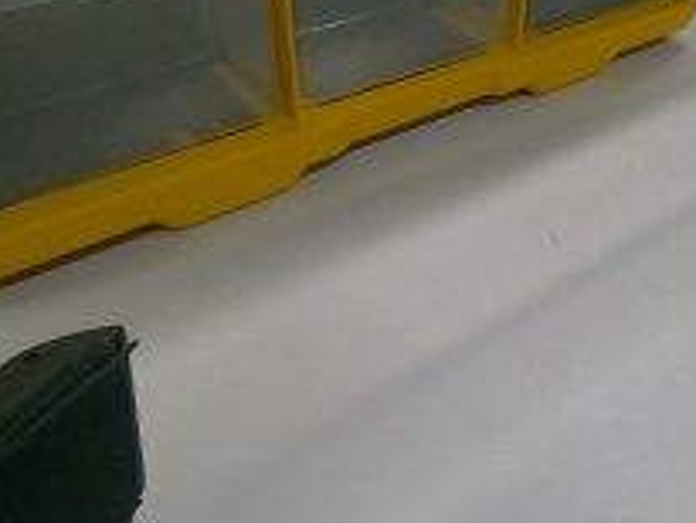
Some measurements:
Q1. Estimate the depth separation of the surface at (164, 56) relative to the surface at (375, 500).
1. 133 mm
2. 71 mm
A1. 2. 71 mm

Q2. Kindly provide the distance between the surface at (568, 511) and the surface at (164, 56).
1. 197 mm
2. 346 mm
A2. 1. 197 mm

Q3. What's the range from the camera to the surface at (259, 174)?
1. 293 mm
2. 140 mm
A3. 1. 293 mm

Q4. Say the depth of the surface at (198, 83).
1. 188 mm
2. 127 mm
3. 276 mm
4. 407 mm
A4. 3. 276 mm

Q5. So how far away from us is the surface at (351, 198) in this picture?
1. 1192 mm
2. 302 mm
3. 477 mm
4. 754 mm
A5. 2. 302 mm

